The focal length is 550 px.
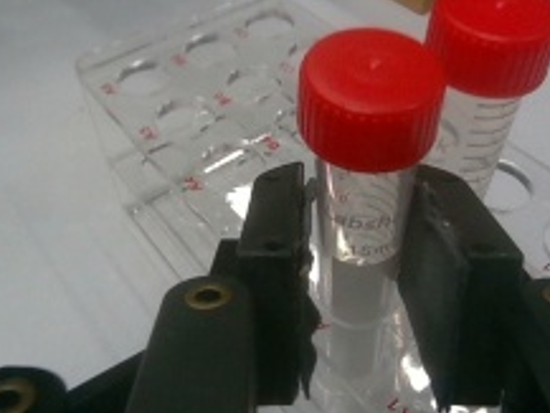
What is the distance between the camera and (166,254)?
21.3cm

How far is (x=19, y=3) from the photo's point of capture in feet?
1.108

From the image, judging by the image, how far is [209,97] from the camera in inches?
6.40

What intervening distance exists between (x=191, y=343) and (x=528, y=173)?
0.357ft

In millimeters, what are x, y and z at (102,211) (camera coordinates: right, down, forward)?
(-70, 2, 229)

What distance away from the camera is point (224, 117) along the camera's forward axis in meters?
0.157

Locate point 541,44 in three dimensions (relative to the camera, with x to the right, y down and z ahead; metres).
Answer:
(0.041, -0.025, 0.081)

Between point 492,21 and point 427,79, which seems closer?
point 427,79

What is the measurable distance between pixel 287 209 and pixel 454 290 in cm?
2.8

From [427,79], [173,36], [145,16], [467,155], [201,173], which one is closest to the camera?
[427,79]

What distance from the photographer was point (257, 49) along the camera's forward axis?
0.179 m

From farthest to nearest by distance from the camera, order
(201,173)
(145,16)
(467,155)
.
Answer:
(145,16), (201,173), (467,155)

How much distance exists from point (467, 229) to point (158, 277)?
15.0 centimetres

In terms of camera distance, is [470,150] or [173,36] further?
[173,36]

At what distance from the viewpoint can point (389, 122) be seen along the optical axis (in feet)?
0.195

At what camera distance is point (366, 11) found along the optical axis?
12.63 inches

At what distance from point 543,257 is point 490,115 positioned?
1.93 inches

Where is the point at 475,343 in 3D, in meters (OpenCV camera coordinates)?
(0.027, 0.019, 0.075)

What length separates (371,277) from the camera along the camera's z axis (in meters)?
0.088

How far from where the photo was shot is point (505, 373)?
0.243 feet

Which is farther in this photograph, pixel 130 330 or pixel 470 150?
pixel 130 330

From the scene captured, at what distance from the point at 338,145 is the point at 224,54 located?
0.123 meters
